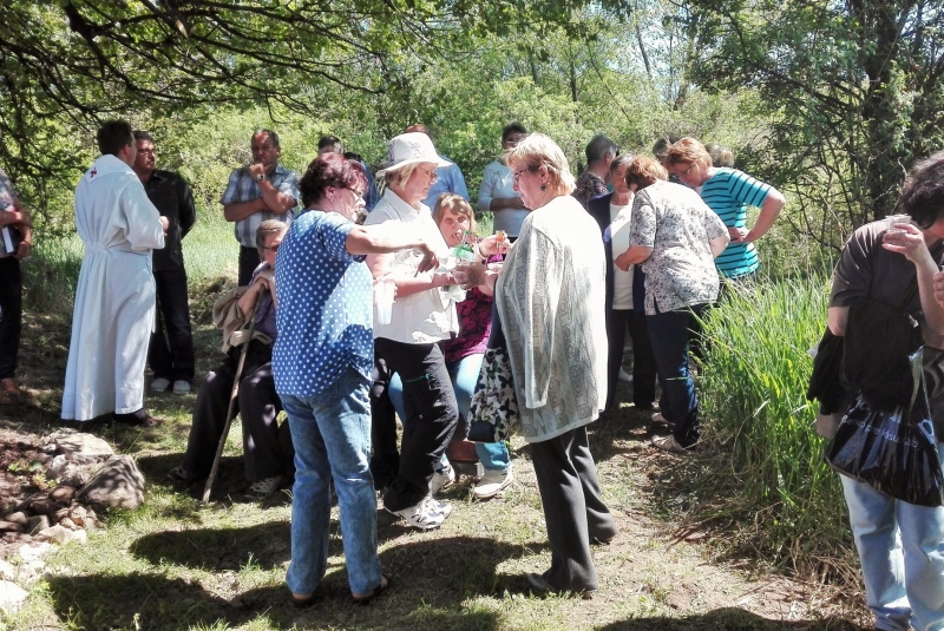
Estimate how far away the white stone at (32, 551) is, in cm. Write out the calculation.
Edge pixels: (16, 550), (52, 548)
Actual size ≈ 17.8 cm
Size in the image = sqrt((52 - 16)^2 + (550 - 548)^2) = 36 px
Focal length ≈ 920 px
Distance = focal length * actual size / size in the image = 920 * 17.8 / 36 = 454.9 cm
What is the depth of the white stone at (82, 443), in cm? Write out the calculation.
Edge pixels: (53, 440), (111, 447)
Actual size ≈ 35.9 cm
Size in the image = sqrt((111 - 53)^2 + (447 - 440)^2) = 58 px
Distance = focal length * actual size / size in the image = 920 * 35.9 / 58 = 569.4 cm
